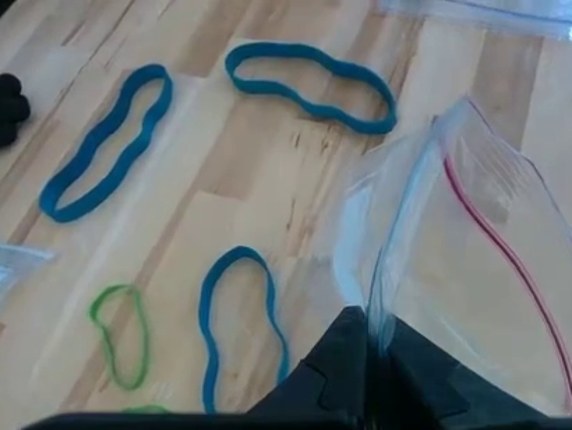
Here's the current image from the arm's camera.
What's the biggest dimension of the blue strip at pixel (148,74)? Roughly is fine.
16 cm.

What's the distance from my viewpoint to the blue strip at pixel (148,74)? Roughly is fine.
40 cm.

